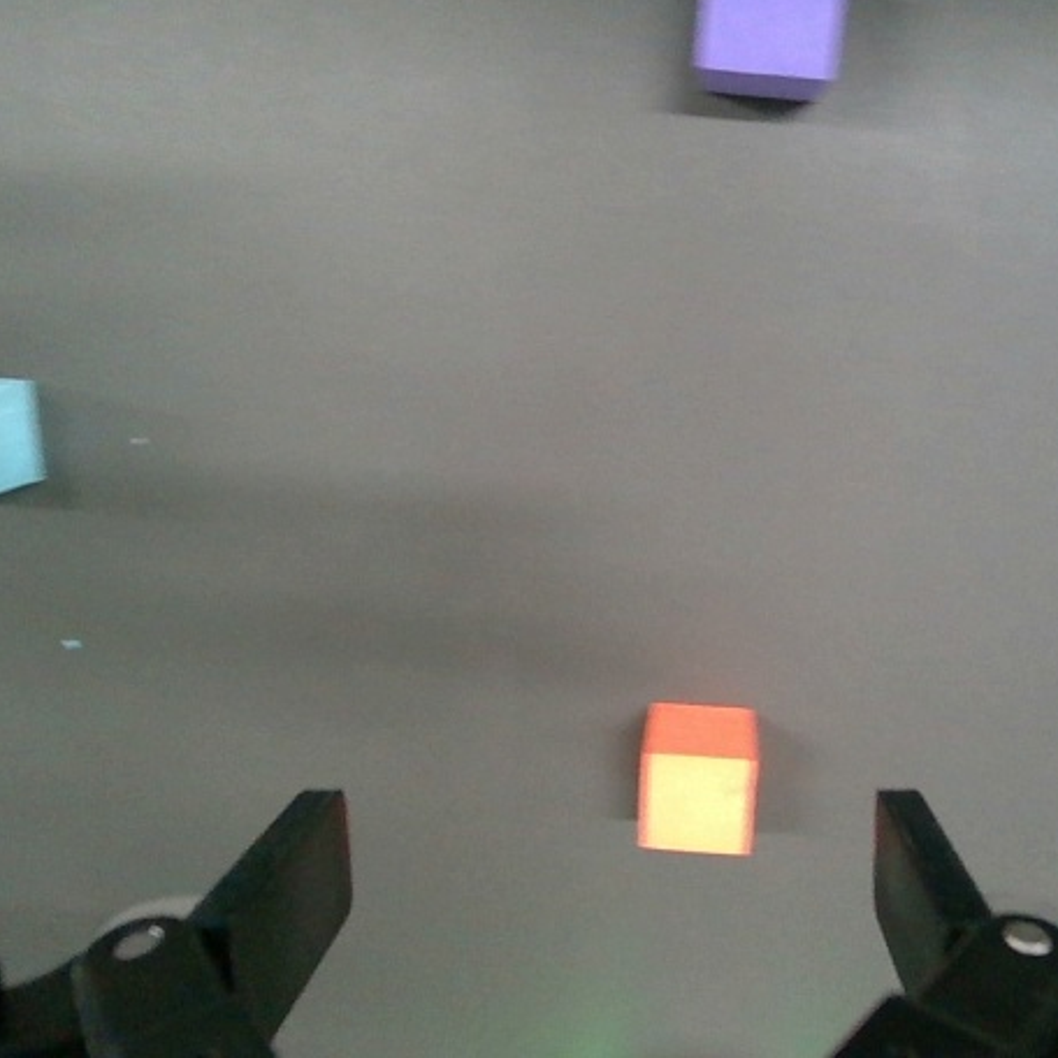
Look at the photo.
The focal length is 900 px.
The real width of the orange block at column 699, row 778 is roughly 67 millimetres.
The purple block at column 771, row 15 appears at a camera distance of 405 millimetres.
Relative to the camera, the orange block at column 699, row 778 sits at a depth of 508 millimetres.
